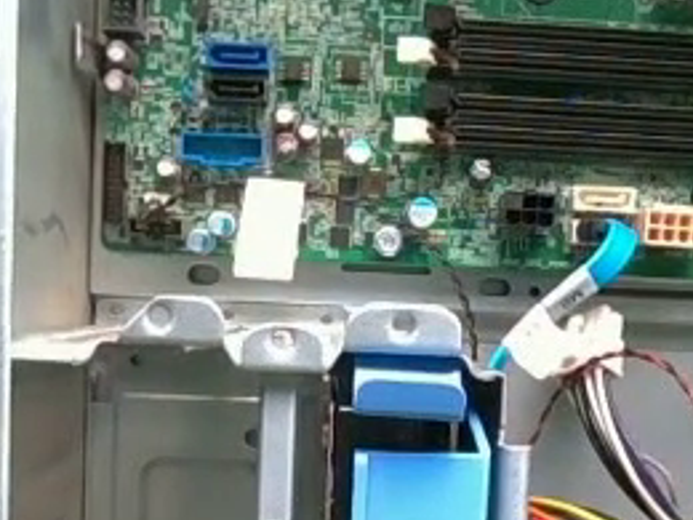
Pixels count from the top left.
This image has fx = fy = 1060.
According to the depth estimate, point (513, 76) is 0.293 meters from the camera.
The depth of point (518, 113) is 0.293 meters.
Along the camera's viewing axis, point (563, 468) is 0.306 meters out.
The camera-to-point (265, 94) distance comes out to 0.291 meters.
